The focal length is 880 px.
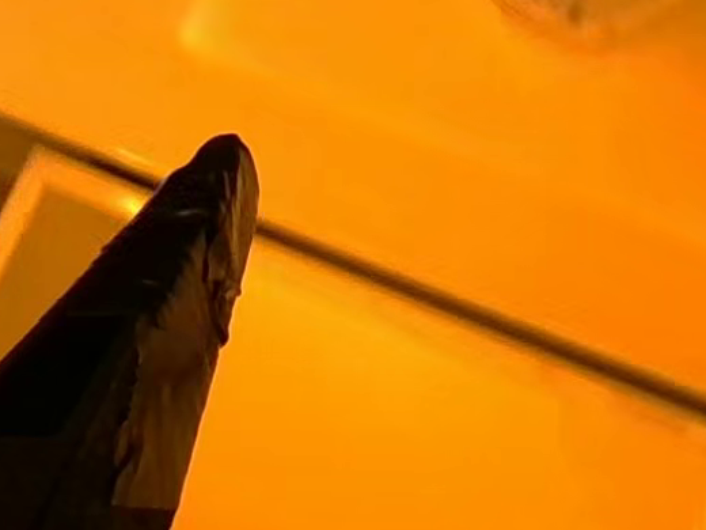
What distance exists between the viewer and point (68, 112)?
298 millimetres

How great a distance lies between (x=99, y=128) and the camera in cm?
29.3

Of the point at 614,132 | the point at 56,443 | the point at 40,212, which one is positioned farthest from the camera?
the point at 40,212

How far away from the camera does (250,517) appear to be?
15.75 inches

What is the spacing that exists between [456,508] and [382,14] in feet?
0.681

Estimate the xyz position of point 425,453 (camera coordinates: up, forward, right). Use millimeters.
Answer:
(-79, 374, 32)

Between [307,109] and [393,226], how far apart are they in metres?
0.046

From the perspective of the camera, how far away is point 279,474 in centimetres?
39.8

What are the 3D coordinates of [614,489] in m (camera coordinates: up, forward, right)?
(-0.090, 0.341, 0.105)

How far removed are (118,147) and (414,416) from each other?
0.549 ft

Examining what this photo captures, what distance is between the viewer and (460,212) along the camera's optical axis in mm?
241

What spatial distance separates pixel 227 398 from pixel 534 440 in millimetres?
142

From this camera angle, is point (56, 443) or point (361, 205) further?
point (361, 205)

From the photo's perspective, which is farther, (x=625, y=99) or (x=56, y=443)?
(x=625, y=99)

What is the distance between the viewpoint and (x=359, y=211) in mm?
253

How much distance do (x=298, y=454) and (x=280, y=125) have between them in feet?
0.587

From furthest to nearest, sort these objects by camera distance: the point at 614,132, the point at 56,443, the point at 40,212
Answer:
the point at 40,212 > the point at 614,132 > the point at 56,443

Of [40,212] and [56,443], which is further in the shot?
[40,212]

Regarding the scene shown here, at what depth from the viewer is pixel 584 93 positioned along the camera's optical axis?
9.15 inches

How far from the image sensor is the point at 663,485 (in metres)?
0.333

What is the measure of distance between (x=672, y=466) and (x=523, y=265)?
0.151 metres

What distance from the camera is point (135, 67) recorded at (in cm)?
29.1

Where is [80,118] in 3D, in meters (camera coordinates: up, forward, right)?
(0.047, 0.296, -0.085)
